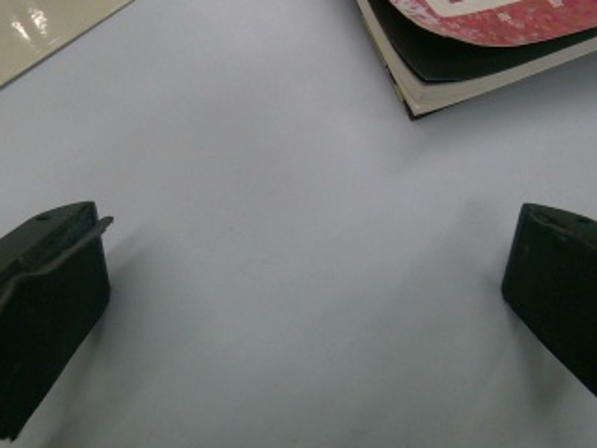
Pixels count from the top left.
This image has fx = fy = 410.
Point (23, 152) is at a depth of 11 centimeters.
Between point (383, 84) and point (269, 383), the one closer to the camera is point (269, 383).
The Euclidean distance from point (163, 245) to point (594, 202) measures 11 centimeters.
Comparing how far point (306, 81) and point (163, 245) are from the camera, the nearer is point (163, 245).
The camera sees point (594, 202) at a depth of 11 centimeters.
